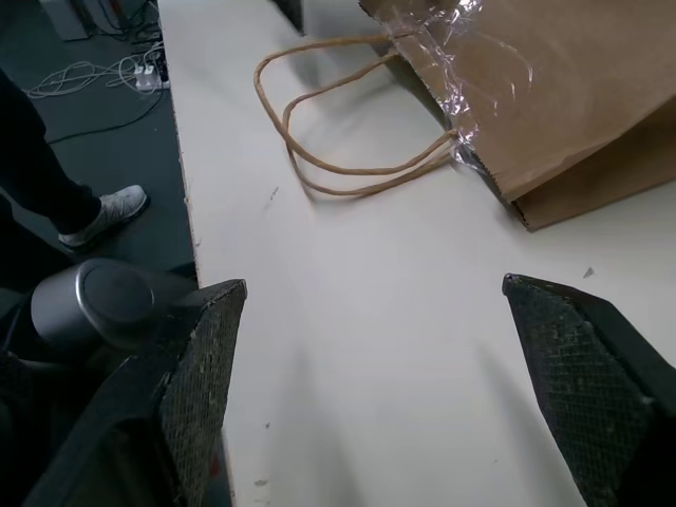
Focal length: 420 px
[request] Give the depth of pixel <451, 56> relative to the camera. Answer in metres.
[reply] 0.213
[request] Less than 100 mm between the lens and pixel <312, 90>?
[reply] no
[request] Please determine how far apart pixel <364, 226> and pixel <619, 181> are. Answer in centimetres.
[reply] 10.8
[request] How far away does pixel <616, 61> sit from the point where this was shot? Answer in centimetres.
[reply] 15.9
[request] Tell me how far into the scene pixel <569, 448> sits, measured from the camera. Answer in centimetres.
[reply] 7.5
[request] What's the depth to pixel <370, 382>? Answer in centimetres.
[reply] 15.4
